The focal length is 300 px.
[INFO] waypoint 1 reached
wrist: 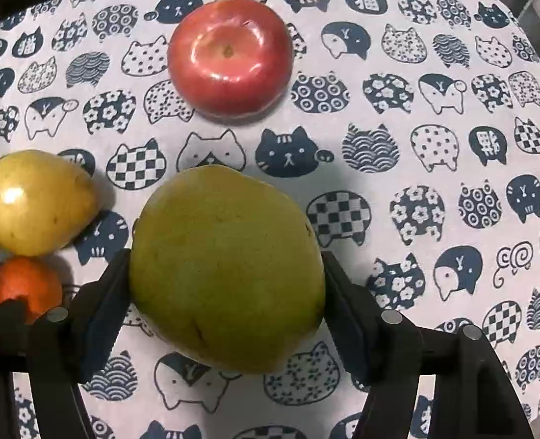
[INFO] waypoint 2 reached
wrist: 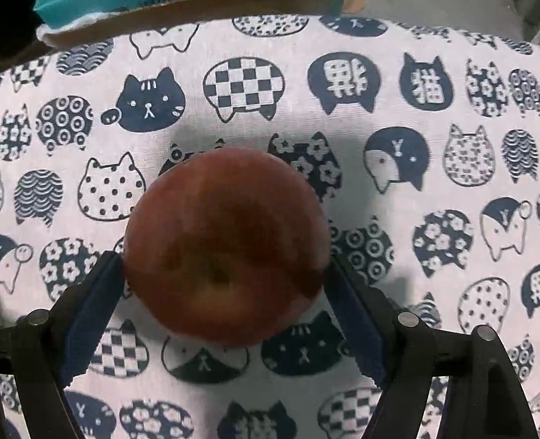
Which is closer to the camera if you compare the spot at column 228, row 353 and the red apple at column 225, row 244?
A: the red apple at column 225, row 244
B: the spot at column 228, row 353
A
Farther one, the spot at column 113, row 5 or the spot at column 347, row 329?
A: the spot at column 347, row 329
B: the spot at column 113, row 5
B
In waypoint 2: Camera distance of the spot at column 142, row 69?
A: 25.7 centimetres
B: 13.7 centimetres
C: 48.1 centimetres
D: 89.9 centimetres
B
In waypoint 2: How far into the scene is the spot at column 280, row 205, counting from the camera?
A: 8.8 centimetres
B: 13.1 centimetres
A
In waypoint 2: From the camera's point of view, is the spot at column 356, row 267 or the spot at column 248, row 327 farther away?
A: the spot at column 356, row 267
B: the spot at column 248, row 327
A
